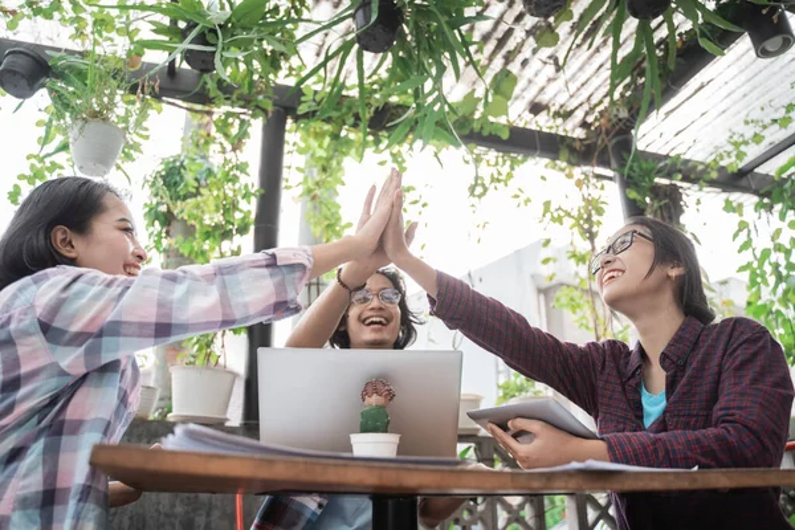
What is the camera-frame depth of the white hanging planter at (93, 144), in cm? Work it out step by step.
Opposite edges: (97, 118), (97, 178)
Real span parallel to the image plane ≈ 20.1 cm
Span in the image = 178 - 118 = 60 px
Focal length ≈ 630 px
Distance = focal length × real span / span in the image = 630 × 20.1 / 60 = 211.1 cm
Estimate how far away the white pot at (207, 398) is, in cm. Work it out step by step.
Opposite edges: (170, 376), (237, 376)
Real span parallel to the image plane ≈ 24.3 cm
Span in the image = 237 - 170 = 67 px
Distance = focal length × real span / span in the image = 630 × 24.3 / 67 = 228.5 cm
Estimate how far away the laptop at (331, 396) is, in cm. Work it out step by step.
Opposite edges: (258, 401), (459, 404)
Real span parallel to the image plane ≈ 32.2 cm
Span in the image = √((459 - 258)² + (404 - 401)²) = 201 px
Distance = focal length × real span / span in the image = 630 × 32.2 / 201 = 100.9 cm
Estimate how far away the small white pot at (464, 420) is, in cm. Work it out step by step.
Opposite edges: (471, 393), (469, 434)
Real span parallel to the image plane ≈ 16.7 cm
Span in the image = √((471 - 469)² + (434 - 393)²) = 41 px
Distance = focal length × real span / span in the image = 630 × 16.7 / 41 = 256.6 cm
